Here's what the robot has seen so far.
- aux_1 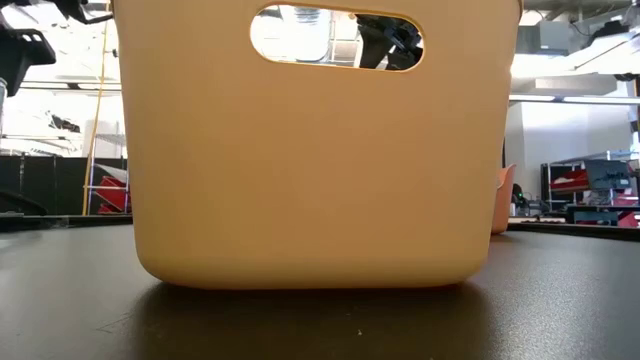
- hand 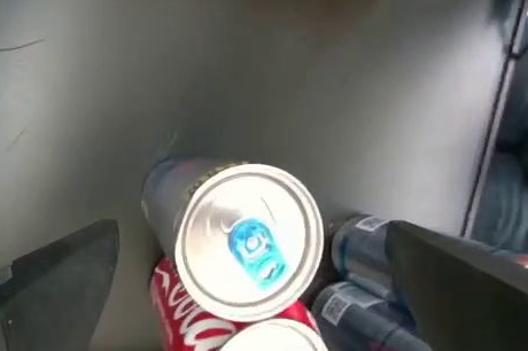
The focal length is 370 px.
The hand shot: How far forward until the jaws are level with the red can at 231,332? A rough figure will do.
0.01 m
